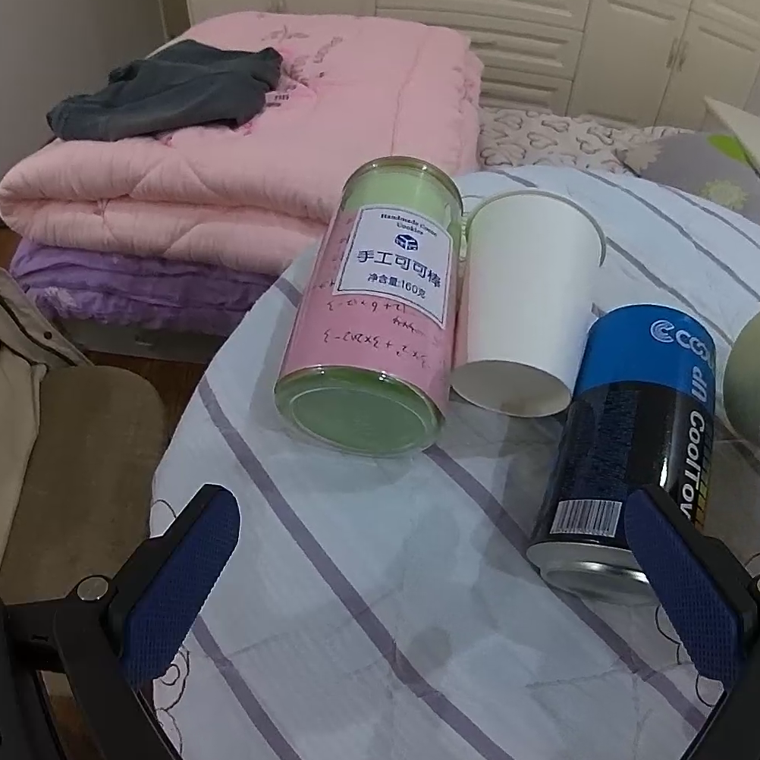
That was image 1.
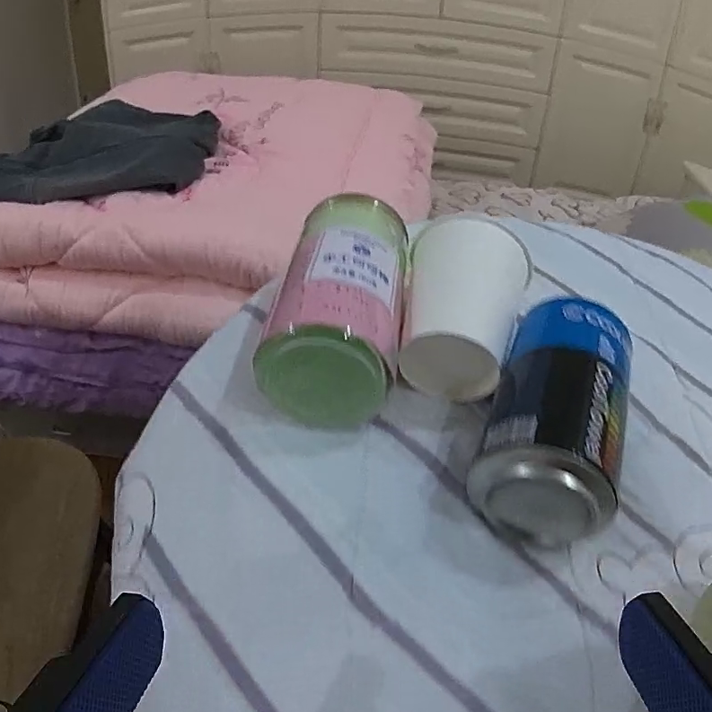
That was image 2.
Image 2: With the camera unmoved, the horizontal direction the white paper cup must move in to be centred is left.
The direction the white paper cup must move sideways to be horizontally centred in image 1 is left.
